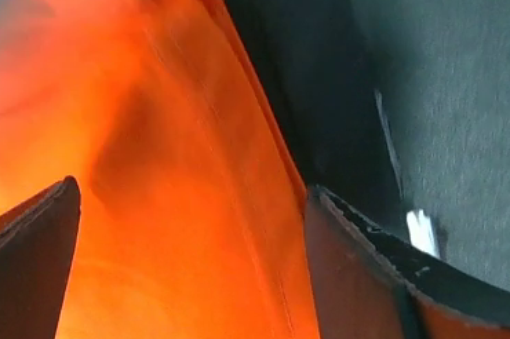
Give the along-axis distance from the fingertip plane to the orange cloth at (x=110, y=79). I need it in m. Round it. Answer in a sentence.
Depth-wise, along the approach, the orange cloth at (x=110, y=79) lies in front of the fingers by 0.03 m.
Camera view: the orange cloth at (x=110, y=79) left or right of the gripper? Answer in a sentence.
To line up with the orange cloth at (x=110, y=79), the gripper must shift left.
